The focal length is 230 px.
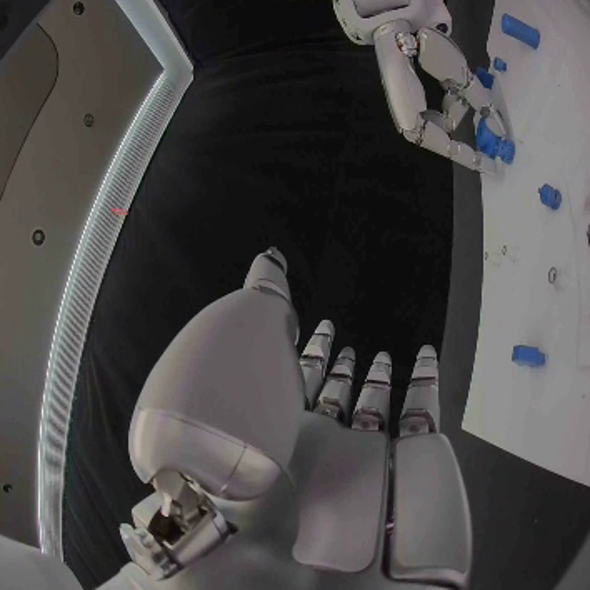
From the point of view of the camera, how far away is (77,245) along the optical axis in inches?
35.03

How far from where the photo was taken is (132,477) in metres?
0.70

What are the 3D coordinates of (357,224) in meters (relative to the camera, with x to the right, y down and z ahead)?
(0.191, -0.168, 0.659)

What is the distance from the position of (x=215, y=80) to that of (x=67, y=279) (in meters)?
1.31

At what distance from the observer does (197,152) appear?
3.142 ft

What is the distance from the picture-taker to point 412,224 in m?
0.61

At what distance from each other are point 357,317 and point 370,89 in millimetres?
723

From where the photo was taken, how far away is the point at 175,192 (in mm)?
946

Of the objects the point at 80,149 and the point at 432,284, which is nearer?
the point at 432,284

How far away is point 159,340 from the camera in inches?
31.43

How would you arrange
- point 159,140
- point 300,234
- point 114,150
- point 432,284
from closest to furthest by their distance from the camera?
point 432,284 → point 300,234 → point 114,150 → point 159,140

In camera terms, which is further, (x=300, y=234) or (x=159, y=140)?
(x=159, y=140)

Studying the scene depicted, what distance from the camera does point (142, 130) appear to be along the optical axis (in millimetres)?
1034

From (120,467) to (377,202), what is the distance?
1361mm

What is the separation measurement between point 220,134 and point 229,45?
24.41 inches

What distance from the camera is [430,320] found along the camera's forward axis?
54.7 centimetres

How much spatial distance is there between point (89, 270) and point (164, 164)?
68.1 cm

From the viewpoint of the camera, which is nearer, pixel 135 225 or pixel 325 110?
pixel 325 110

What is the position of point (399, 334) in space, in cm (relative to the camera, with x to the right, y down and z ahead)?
(27.7, 8.5, 56.8)

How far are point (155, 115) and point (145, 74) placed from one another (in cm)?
24.6

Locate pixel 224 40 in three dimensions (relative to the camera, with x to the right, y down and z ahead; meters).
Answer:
(-0.400, -1.242, 0.980)

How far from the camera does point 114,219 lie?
1.03m

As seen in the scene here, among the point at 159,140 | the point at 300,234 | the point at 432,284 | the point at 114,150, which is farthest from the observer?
the point at 159,140
